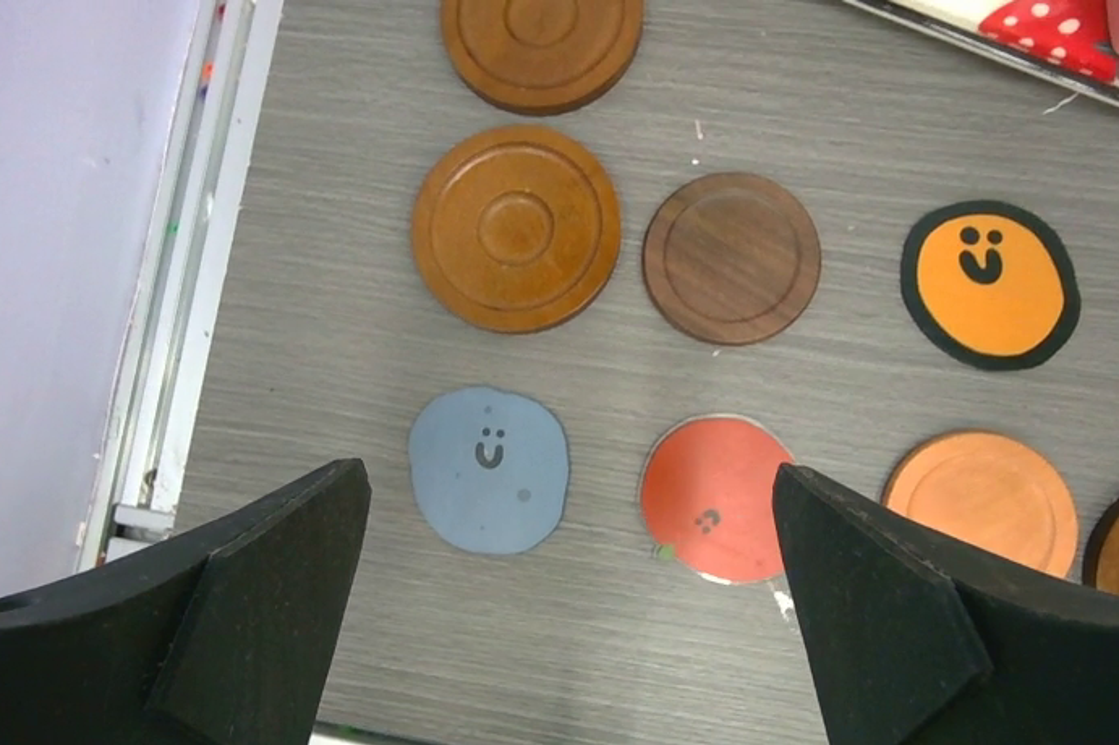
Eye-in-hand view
Planning a pinch grasp: is the black-and-orange coaster at (988, 279) narrower than the 0.2 meters finger gap? Answer: Yes.
Test: the ringed brown coaster at (731, 242) width greater than 0.2 meters? Answer: No.
Estimate how far from the lens the black-and-orange coaster at (988, 279) is. Report lengths in m. Round it. Answer: About 0.35 meters.
I'd like the distance from the camera to the ringed brown coaster at (731, 242). Report lengths in m. Round it. Answer: About 0.35 meters.
